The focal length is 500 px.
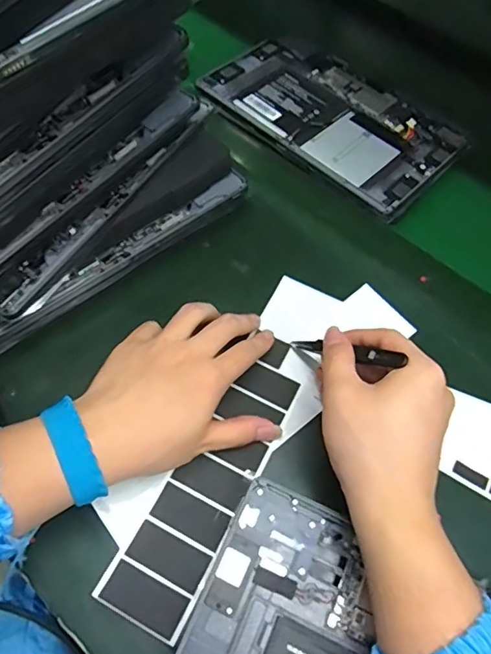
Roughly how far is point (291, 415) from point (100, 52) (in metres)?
0.264

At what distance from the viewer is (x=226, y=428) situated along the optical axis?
34.0 cm

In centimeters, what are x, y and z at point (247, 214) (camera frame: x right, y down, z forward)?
(0.2, -10.0, 44.8)

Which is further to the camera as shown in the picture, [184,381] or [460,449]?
[460,449]

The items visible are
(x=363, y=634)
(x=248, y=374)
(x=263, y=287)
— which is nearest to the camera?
(x=363, y=634)

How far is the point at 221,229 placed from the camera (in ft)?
1.459

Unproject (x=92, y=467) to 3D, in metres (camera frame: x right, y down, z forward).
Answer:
(-0.086, 0.079, 0.283)

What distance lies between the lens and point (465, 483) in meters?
0.356

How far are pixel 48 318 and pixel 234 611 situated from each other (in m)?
0.237

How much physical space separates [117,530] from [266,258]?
24.2 centimetres

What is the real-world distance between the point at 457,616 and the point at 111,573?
0.643 feet

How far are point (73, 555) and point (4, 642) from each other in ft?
0.584

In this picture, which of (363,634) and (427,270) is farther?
(427,270)

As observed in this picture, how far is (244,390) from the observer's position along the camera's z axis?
370 millimetres

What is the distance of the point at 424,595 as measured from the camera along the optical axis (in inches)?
9.38

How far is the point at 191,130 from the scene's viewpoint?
0.433 m

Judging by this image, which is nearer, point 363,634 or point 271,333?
point 363,634

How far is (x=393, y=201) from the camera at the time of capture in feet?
1.548

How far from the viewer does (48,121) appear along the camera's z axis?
0.319 meters

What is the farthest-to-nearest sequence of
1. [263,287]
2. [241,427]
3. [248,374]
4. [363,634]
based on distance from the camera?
[263,287] > [248,374] > [241,427] > [363,634]

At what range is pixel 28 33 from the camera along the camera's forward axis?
0.267 m

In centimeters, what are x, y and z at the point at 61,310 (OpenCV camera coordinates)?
(-13.9, -1.2, 38.1)

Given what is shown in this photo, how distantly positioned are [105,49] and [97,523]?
0.289 m
